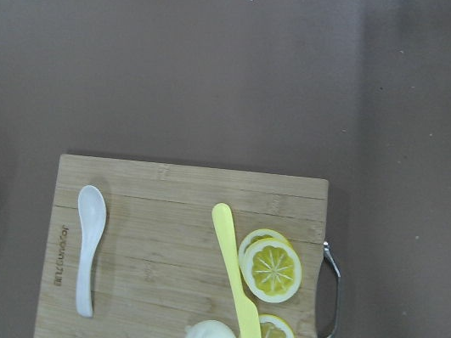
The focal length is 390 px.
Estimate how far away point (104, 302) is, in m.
0.445
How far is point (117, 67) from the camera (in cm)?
50.2
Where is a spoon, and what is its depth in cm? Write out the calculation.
Pixel: (93, 212)
Opposite edges: (89, 317), (92, 186)
Span in the image = sqrt((92 - 89)**2 + (317 - 186)**2) = 131 px
Real span ~ 14.6 cm
Depth = focal length * real span / span in the image = 390 * 14.6 / 131 = 43.5 cm
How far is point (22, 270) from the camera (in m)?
0.497
